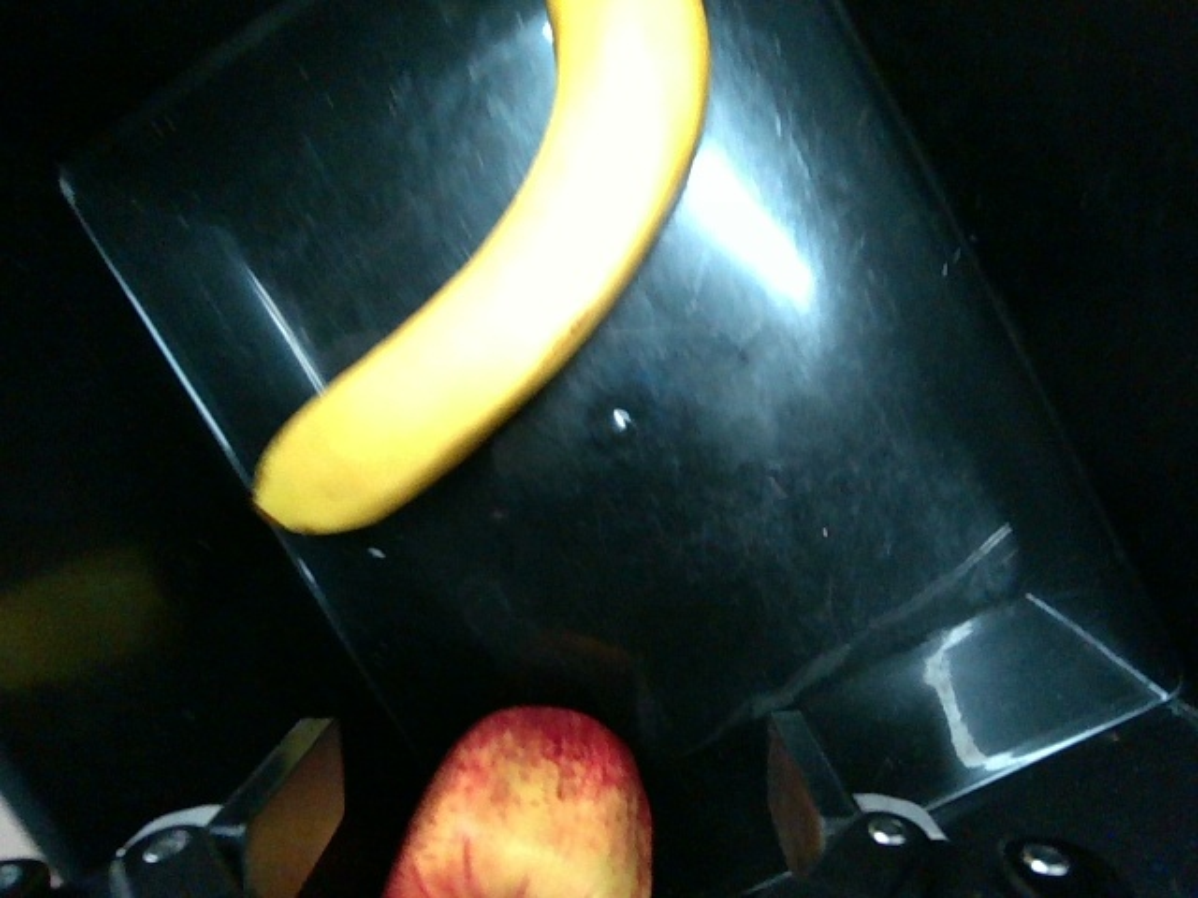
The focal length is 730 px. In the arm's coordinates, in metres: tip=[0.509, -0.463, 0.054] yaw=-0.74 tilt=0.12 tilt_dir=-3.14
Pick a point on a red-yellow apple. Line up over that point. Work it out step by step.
Red-yellow apple: pixel (534, 809)
Spot straight below the gripper: (588, 627)
Gap right in the image ≈ -0.008 m
Gap up in the image ≈ -0.028 m
Image right, in the arm's axes = (cos(yaw), sin(yaw)) = (cos(-0.74), sin(-0.74)) = (0.738, -0.674)
Image up, in the arm's axes = (-sin(yaw), cos(yaw)) = (0.674, 0.738)
Move = gap right × image right + gap up × image up = -0.008 × (0.738, -0.674) + (-0.028) × (0.674, 0.738) = (-0.025, -0.015) m
New position = tip + move = (0.509, -0.463) + (-0.025, -0.015) = (0.484, -0.478) m
Distance to move = √((-0.025)² + (-0.015)²) = 0.029 m
Lined up before moving (within 0.02 m)? 0.029 ≥ 0.02, so no
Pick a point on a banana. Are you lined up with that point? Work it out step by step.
Banana: pixel (418, 403)
Spot straight below the gripper: (588, 627)
Gap right in the image ≈ -0.038 m
Gap up in the image ≈ 0.072 m
Image right, in the arm's axes = (cos(yaw), sin(yaw)) = (cos(-0.74), sin(-0.74)) = (0.738, -0.674)
Image up, in the arm's axes = (-sin(yaw), cos(yaw)) = (0.674, 0.738)
Move = gap right × image right + gap up × image up = -0.038 × (0.738, -0.674) + 0.072 × (0.674, 0.738) = (0.020, 0.079) m
New position = tip + move = (0.509, -0.463) + (0.020, 0.079) = (0.529, -0.384) m
Distance to move = √(0.020² + 0.079²) = 0.081 m
Lined up (within 0.02 m)? 0.081 ≥ 0.02, so no
